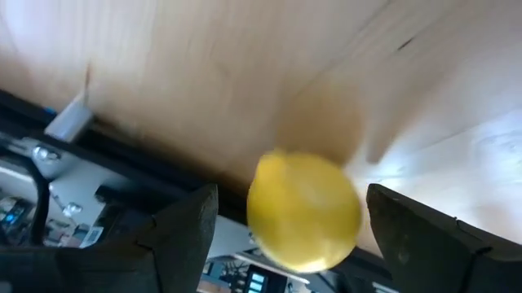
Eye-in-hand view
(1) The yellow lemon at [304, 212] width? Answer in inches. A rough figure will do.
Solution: around 2 inches
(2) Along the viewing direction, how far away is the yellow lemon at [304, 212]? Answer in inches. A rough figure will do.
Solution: around 4 inches
